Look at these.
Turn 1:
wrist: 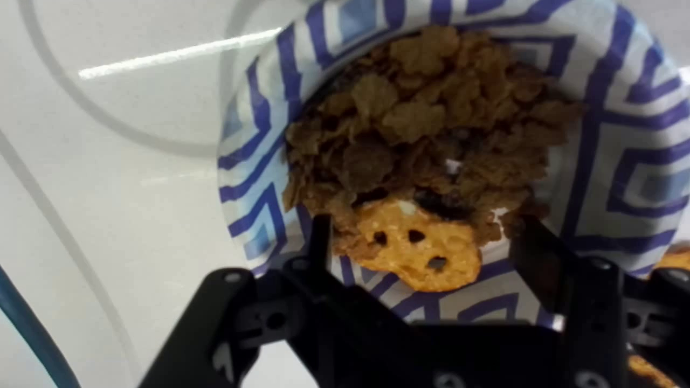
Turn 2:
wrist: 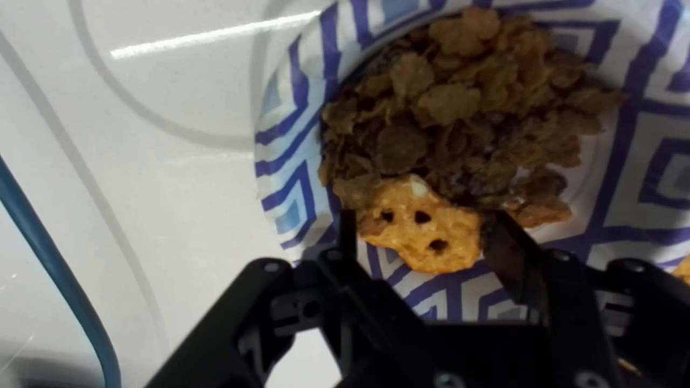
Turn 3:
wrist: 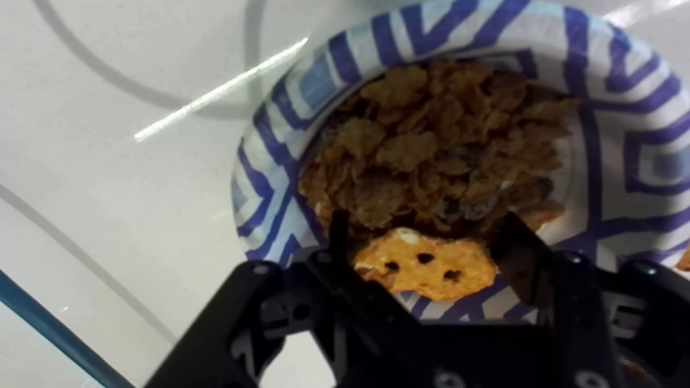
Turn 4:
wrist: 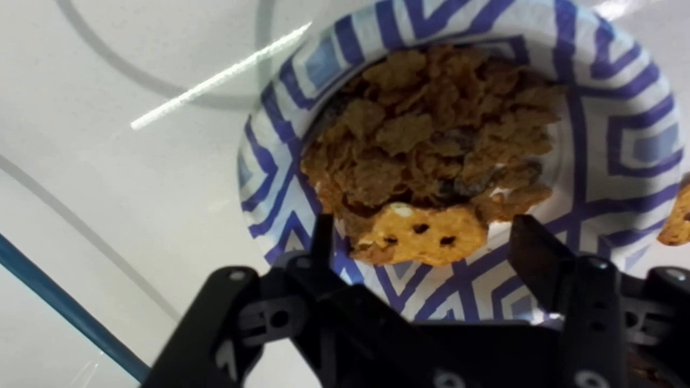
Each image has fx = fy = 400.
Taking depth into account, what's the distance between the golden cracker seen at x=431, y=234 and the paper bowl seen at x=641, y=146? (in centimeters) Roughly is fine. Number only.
8
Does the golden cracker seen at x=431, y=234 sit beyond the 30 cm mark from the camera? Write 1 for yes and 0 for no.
0
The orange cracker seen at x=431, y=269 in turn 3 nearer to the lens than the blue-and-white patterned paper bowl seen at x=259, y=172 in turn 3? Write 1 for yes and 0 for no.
0
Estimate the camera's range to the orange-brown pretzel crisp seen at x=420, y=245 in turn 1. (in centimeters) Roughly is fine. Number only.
16
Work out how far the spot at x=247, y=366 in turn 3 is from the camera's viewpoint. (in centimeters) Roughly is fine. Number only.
9
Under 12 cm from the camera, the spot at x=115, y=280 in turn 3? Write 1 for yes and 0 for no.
0
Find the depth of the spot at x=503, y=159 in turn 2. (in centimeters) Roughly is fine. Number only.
15
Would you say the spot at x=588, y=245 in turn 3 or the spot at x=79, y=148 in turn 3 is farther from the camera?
spot at x=79, y=148 in turn 3
